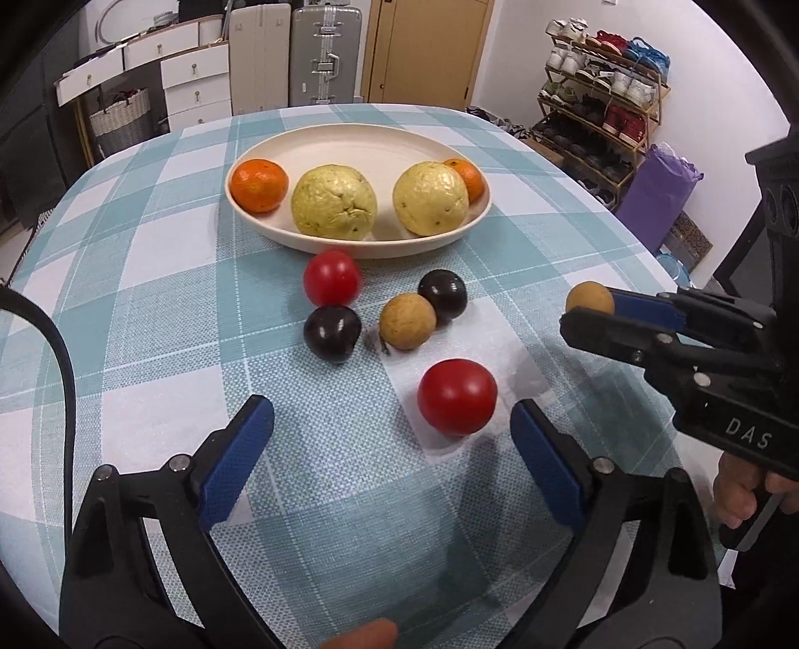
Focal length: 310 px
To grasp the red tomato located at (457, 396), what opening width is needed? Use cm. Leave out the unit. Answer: 3.7
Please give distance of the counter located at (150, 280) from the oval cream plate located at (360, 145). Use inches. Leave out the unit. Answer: 10.3
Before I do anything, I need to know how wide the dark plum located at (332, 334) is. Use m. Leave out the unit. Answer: 0.028
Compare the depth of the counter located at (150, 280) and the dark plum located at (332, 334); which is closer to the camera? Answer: dark plum
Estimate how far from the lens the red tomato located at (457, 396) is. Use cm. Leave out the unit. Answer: 12.5
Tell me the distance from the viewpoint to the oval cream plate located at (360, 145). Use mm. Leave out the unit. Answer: 316
